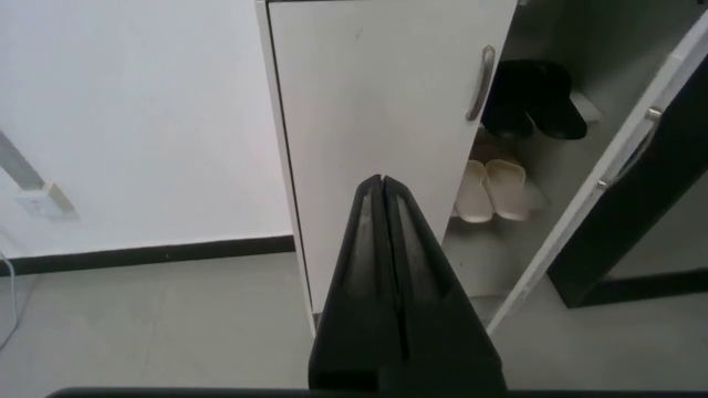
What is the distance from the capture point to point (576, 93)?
57.5 centimetres

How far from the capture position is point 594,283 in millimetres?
776

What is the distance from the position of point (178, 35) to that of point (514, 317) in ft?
3.016

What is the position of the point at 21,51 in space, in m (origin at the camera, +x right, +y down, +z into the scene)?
(-0.517, -0.239, 0.572)

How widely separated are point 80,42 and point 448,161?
597 mm

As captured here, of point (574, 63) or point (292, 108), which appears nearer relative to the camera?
point (292, 108)

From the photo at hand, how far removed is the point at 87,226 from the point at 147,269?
17.5 cm

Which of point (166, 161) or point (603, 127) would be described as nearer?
point (603, 127)

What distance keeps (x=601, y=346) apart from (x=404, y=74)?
2.823ft

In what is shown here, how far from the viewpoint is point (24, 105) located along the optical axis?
631 millimetres

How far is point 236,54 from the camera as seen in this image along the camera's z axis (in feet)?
1.981

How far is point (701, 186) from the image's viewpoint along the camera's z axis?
23.83 inches

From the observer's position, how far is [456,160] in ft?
1.558

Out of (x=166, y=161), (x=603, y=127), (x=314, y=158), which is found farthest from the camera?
(x=166, y=161)

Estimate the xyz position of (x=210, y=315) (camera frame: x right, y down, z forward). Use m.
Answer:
(-0.334, 0.270, 0.867)

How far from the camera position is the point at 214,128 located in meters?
0.698

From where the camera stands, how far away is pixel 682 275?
888mm

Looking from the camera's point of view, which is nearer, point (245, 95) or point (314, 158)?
point (314, 158)

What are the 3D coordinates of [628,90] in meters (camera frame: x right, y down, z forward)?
(0.376, -0.152, 0.484)

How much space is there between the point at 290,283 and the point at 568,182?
65.5cm

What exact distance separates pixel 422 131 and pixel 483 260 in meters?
0.512

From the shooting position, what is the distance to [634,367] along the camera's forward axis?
81.8 centimetres

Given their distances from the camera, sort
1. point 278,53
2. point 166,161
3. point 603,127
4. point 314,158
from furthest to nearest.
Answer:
point 166,161
point 603,127
point 314,158
point 278,53
